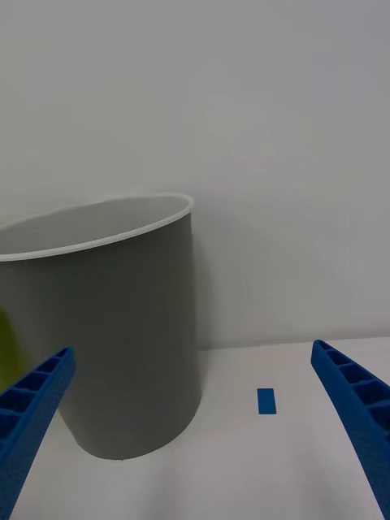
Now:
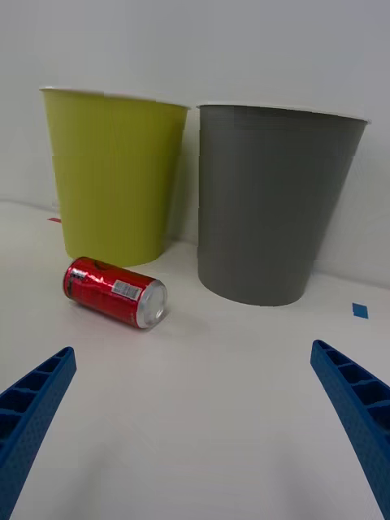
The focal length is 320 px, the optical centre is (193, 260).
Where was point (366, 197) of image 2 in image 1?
[233, 259]
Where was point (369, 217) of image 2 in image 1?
[245, 278]
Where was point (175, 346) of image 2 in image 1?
out of view
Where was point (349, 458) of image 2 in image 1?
out of view
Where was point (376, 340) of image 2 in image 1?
[288, 455]
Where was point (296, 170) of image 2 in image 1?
[113, 310]
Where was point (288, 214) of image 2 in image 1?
[131, 355]
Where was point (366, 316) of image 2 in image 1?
[273, 410]
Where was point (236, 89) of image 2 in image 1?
[43, 184]
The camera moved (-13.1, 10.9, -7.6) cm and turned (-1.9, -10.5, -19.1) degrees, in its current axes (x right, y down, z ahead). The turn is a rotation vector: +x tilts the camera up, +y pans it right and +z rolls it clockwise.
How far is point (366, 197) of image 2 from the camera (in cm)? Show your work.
In image 1: (233, 259)
Lens distortion: small
With the camera's turn undone = (233, 259) rotated by (1.9, 10.5, 19.1) degrees = (293, 272)
Parallax in y = 272 - 197 = 75 px
Pixels from centre = 272 - 260 = 12 px
Depth = (focal length * move down - pixels from centre * move ahead) / parallax = (320 * 10.9 - 12 * (-7.6)) / 75 = (3488 - (-91.2)) / 75 = 3579.2 / 75 = 47.7 cm
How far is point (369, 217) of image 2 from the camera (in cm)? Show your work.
In image 1: (245, 278)
Lens distortion: small
With the camera's turn undone = (245, 278) rotated by (1.9, 10.5, 19.1) degrees = (299, 295)
Parallax in y = 295 - 217 = 78 px
Pixels from centre = 295 - 260 = 35 px
Depth = (focal length * move down - pixels from centre * move ahead) / parallax = (320 * 10.9 - 35 * (-7.6)) / 78 = (3488 - (-266)) / 78 = 3754 / 78 = 48.1 cm
